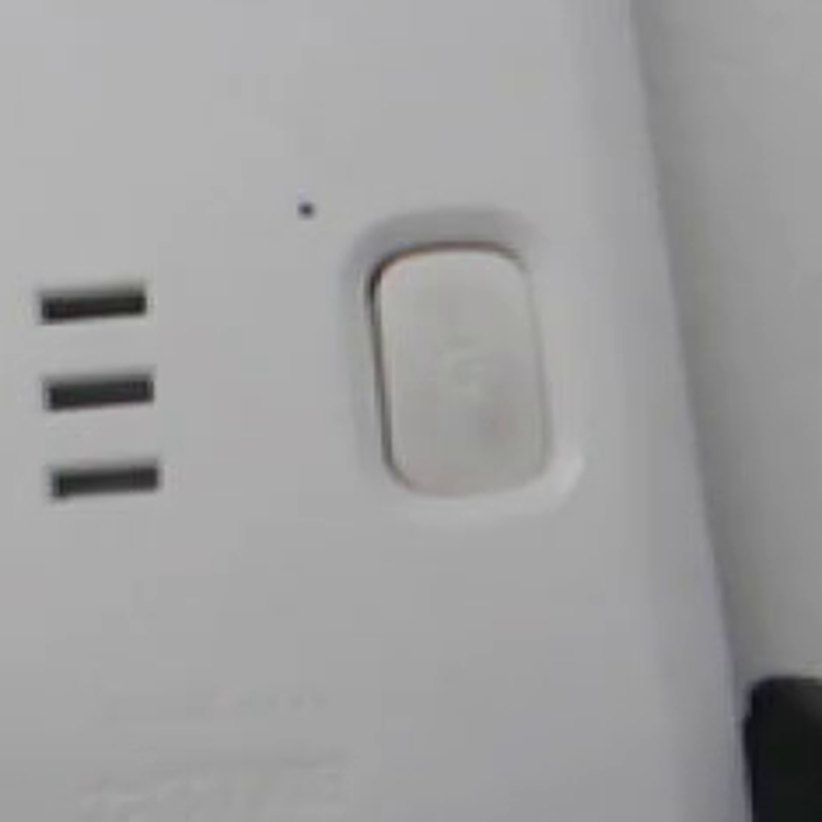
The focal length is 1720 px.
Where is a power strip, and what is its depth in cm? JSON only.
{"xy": [208, 683], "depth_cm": 11.1}
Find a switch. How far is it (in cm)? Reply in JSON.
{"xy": [459, 327], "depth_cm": 11.5}
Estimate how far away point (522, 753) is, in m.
0.110
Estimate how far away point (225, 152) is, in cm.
11.7
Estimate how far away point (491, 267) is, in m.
0.116
